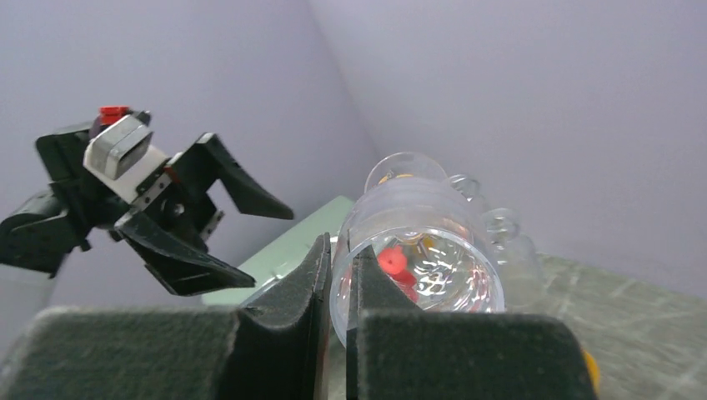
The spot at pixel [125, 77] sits sixty-eight centimetres from the camera.
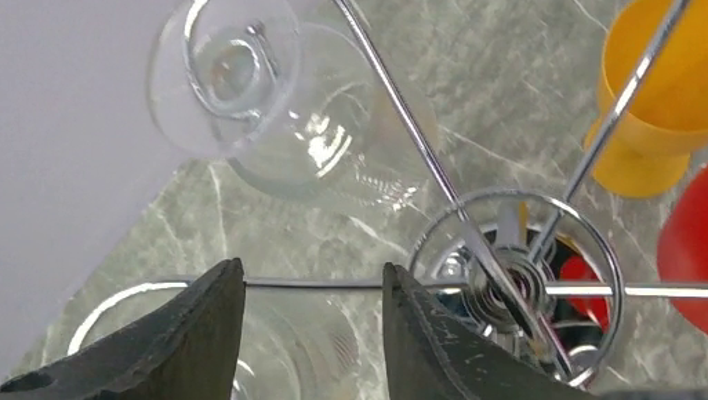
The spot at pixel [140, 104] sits fifty centimetres from the camera.
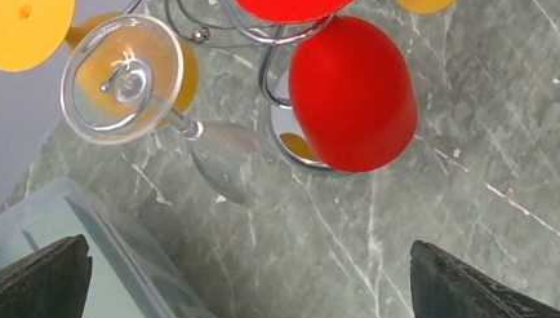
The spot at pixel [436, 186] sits fifty-five centimetres from the camera.
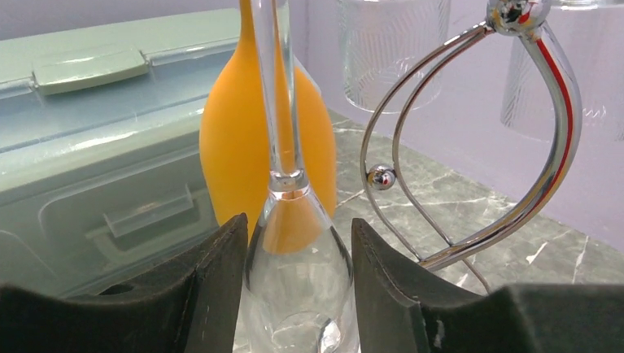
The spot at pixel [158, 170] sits thirty-three centimetres from the camera.
